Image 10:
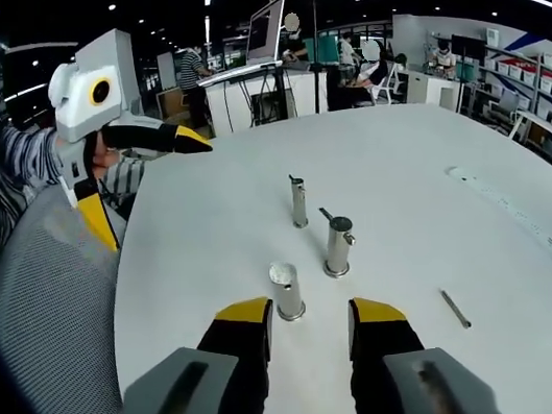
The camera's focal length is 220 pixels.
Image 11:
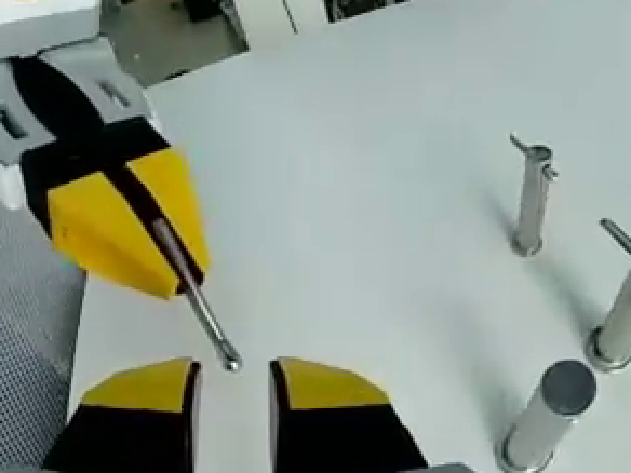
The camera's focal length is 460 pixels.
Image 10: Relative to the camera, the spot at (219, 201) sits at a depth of 34 centimetres.
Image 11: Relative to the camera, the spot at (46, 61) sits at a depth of 16 centimetres.
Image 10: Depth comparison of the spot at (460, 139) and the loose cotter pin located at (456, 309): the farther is the spot at (460, 139).
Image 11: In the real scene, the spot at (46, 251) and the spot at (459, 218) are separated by 28 centimetres, point to point.
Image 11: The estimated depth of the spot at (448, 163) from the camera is 31 centimetres.
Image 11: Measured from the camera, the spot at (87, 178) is 13 centimetres away.
